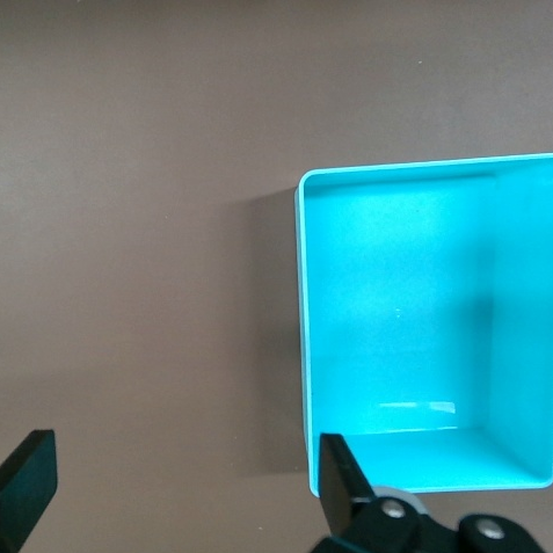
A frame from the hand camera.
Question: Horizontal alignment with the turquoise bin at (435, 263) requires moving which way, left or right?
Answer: right

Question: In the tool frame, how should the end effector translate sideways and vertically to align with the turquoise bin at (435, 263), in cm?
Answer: right 25.4; up 3.9

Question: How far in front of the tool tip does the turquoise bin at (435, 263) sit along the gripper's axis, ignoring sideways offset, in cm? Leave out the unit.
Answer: 34.0

